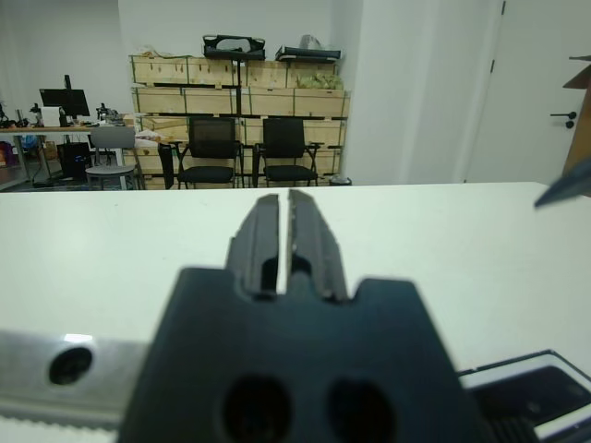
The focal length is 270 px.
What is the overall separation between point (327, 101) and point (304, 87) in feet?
0.819

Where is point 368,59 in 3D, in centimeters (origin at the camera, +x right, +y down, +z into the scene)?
(74.0, -135.2, 224.8)

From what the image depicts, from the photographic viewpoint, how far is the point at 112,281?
292mm

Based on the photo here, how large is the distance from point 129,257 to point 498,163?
277.1 centimetres

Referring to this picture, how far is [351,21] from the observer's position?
7.542ft

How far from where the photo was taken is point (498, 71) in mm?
2148

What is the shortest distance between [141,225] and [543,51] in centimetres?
269.5

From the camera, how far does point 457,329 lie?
0.229 m

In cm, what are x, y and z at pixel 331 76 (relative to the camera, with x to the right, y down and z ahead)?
(47.2, -134.2, 248.7)

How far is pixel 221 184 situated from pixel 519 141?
236.1 cm

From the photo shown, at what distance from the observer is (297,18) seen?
2.711 meters

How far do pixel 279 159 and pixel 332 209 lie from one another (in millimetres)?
2082

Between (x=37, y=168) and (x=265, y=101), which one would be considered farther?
(x=37, y=168)

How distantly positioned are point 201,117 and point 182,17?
116.1 centimetres

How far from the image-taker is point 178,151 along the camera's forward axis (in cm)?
244.7

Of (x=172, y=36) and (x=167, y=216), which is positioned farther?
(x=172, y=36)

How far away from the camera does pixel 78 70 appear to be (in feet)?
10.435

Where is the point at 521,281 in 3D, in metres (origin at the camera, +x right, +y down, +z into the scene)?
(0.265, 0.065, 0.294)

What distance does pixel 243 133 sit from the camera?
247.6cm

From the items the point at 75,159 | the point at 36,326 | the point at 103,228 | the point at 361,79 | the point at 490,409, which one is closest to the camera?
the point at 490,409

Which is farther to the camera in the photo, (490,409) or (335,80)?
(335,80)

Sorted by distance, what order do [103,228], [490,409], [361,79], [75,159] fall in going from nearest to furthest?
[490,409], [103,228], [361,79], [75,159]

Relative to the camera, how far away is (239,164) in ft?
8.287
